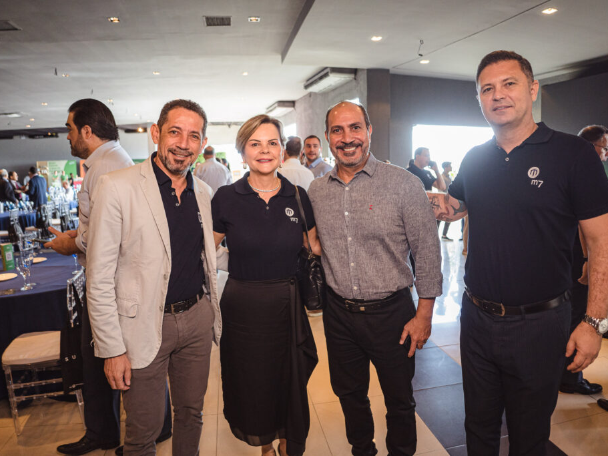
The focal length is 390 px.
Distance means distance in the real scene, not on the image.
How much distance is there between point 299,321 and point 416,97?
966 cm

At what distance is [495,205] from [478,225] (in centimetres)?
12

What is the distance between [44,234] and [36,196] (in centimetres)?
382

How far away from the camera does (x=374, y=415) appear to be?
8.68 ft

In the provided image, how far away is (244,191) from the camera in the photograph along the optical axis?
199cm

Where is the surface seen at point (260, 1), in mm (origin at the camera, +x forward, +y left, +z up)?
(5840, 642, 3360)

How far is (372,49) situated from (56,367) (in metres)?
7.47

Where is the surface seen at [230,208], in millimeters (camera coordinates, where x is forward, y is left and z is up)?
(1978, 368, 97)

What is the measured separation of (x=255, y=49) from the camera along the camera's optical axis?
8.41 metres

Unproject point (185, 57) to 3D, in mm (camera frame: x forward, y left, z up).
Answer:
(8754, 2615, 3788)

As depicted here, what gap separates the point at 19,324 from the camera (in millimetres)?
2927

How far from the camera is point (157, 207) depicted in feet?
5.61

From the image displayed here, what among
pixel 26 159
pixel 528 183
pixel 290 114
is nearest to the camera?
pixel 528 183

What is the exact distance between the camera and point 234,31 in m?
7.13

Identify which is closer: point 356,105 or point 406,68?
point 356,105

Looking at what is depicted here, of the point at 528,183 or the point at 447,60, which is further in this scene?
the point at 447,60

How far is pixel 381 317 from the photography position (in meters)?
1.91

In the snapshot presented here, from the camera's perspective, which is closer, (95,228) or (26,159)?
(95,228)

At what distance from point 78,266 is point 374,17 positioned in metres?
5.29

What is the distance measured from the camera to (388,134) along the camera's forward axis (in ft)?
31.9

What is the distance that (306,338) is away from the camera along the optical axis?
2.06 m

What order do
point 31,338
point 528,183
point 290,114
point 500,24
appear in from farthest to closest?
point 290,114 → point 500,24 → point 31,338 → point 528,183

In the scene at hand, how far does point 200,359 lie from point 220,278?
4.26 m
